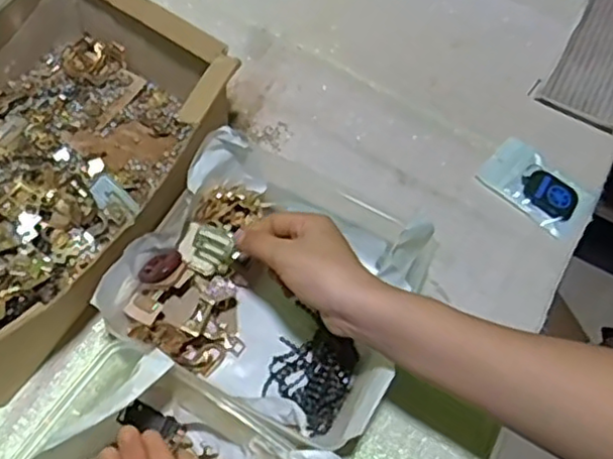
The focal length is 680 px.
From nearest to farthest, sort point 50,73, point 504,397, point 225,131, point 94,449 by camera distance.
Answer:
point 504,397 < point 94,449 < point 225,131 < point 50,73

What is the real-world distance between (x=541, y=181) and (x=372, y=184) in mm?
159

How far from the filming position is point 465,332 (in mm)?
428

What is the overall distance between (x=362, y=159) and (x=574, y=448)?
0.325 meters

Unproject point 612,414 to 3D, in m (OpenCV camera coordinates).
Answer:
(0.169, 0.102, 0.394)

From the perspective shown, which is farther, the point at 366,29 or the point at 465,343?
the point at 366,29

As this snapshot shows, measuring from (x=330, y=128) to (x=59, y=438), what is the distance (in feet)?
1.243

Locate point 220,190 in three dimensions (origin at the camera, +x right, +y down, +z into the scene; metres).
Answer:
(-0.072, -0.033, 0.566)

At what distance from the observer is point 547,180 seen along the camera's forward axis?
651 mm

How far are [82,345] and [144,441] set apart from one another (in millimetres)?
167

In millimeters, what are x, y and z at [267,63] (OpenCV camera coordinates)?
(-40, -171, 685)

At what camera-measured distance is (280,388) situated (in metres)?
0.540

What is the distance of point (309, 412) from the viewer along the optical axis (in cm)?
52.2

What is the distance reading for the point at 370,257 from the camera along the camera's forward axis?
0.588 metres

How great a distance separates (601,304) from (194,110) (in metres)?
1.113

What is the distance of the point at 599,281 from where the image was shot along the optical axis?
55.38 inches

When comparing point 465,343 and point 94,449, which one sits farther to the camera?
point 94,449

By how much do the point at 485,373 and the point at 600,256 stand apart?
1.072 meters

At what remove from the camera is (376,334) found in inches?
17.35

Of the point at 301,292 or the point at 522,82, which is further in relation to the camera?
the point at 522,82

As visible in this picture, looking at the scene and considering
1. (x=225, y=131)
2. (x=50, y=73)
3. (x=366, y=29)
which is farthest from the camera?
(x=366, y=29)

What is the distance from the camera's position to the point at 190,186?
538 mm

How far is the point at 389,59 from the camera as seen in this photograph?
71.2 centimetres
